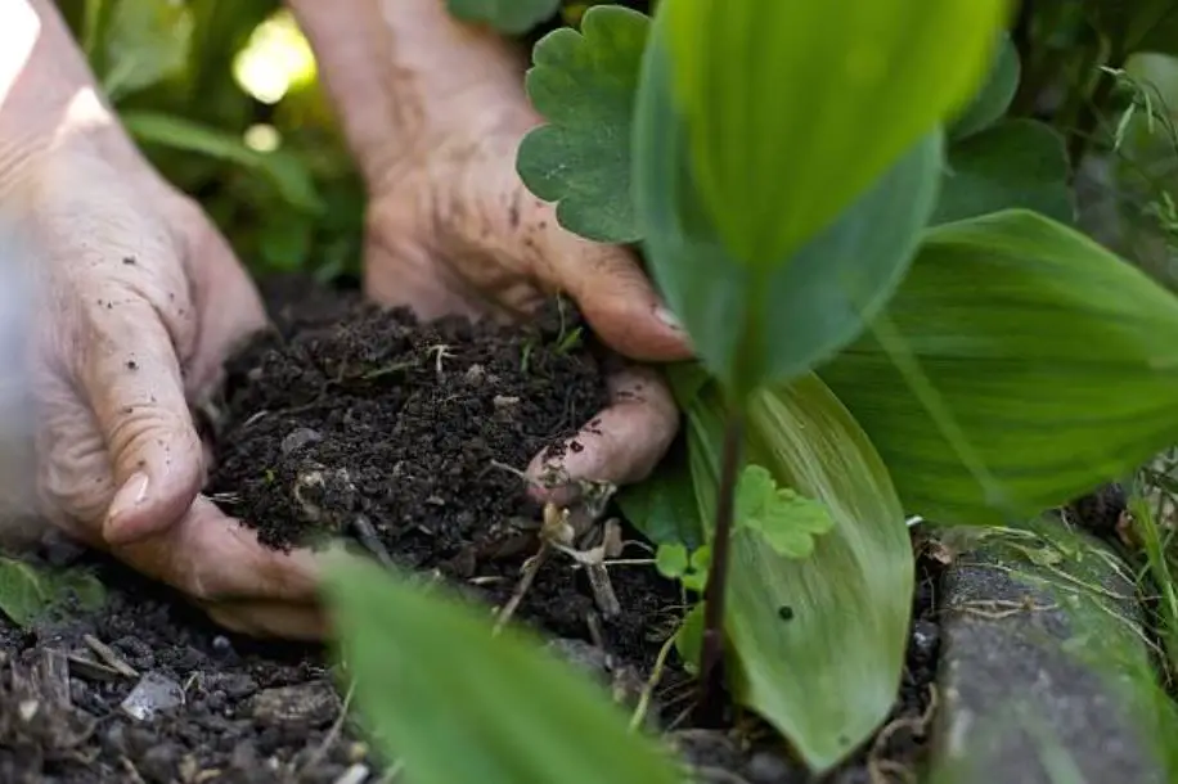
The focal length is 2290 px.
Q: Length of the gray stone at (297, 704) (longest side) (mm)? Number only.
A: 28
Q: Test: the large green leaf at (826, 594) width greater than 30 mm? (yes/no)
A: Yes
Q: So how far away from us is the large green leaf at (826, 594) in this picture (mm)? Number only.
A: 735
Q: how far apart the gray stone at (297, 704) and the large green leaf at (826, 594)
In mm, please. Number only.
A: 173
